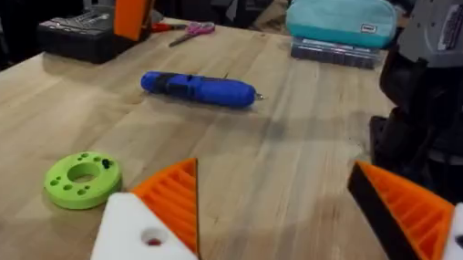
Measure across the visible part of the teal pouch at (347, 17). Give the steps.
True span ≈ 23.2 cm
Edge pixels: (288, 9), (395, 25)
Span in pixels = √((395 - 288)² + (25 - 9)²) = 108 px
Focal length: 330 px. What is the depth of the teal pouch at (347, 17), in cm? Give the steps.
Depth = focal length · true span / span in pixels = 330 · 23.2 / 108 = 70.9 cm
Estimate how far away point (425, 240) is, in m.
0.150
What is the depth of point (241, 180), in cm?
43.0
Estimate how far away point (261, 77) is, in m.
0.687
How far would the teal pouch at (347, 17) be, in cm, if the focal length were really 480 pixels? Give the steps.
Depth = focal length · true span / span in pixels = 480 · 23.2 / 108 = 103.1 cm
